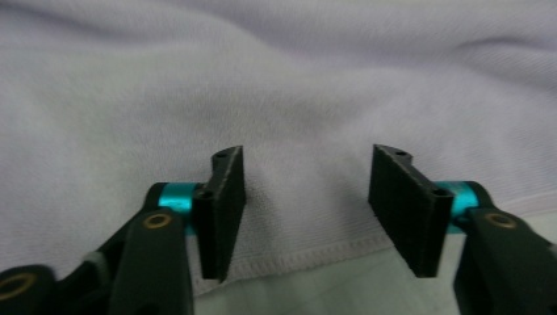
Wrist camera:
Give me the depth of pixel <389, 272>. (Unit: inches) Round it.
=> 6 inches.
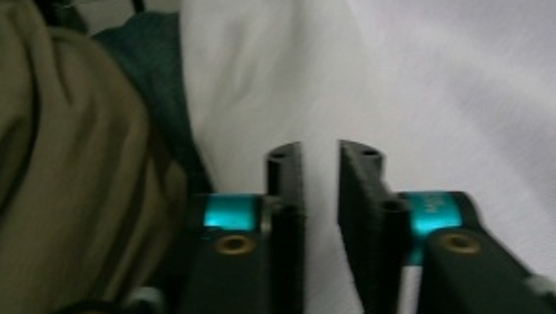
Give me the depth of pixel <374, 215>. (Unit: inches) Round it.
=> 3 inches.
